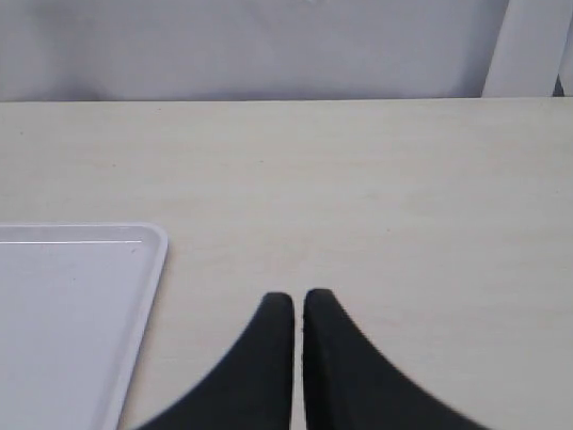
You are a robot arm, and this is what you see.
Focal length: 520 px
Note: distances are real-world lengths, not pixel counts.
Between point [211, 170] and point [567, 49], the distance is 48.8 centimeters.
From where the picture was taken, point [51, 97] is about 72.5 centimeters away.
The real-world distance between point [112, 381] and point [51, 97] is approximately 52.0 centimeters.
